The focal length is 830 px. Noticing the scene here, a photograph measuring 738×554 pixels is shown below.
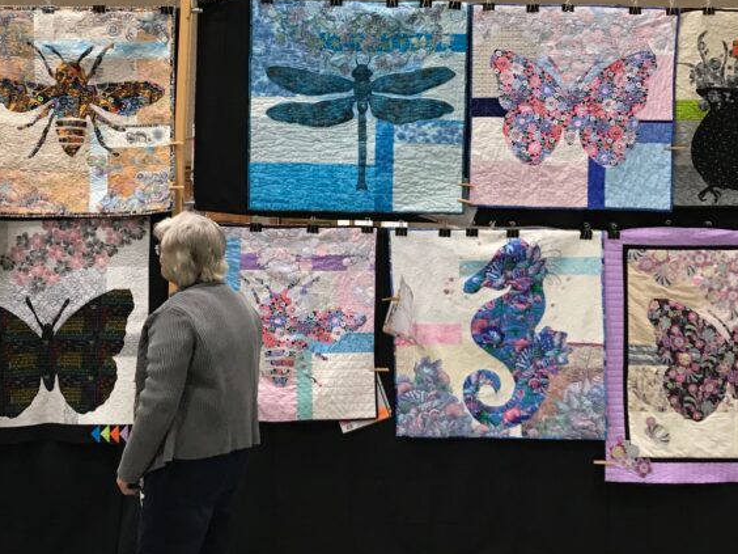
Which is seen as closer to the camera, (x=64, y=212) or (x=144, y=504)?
(x=144, y=504)

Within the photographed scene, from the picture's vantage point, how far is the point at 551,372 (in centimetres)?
308

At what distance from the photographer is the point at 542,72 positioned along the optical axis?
3.01 m

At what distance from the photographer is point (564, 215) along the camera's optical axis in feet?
10.2

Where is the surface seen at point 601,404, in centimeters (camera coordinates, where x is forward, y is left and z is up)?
(309, -83, -46)

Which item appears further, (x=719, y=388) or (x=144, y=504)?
(x=719, y=388)

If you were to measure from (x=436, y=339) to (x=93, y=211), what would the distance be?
1.31 metres

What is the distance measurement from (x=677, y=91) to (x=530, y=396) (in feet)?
4.02

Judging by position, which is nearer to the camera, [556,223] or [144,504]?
[144,504]

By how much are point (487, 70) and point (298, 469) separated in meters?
1.60

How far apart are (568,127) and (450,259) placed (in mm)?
638

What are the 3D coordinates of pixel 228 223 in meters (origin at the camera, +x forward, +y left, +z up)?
(2.97, 0.51, 0.20)

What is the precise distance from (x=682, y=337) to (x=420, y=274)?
98 centimetres

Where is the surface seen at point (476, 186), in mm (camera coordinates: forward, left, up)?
(3016, -385, 328)

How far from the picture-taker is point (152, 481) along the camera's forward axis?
2054 mm

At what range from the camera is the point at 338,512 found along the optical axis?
306 centimetres

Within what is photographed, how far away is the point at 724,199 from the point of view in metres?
3.11

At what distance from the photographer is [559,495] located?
313 cm

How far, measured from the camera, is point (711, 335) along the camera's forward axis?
312 cm

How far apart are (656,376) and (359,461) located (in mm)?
1121

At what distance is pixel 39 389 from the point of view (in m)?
2.92
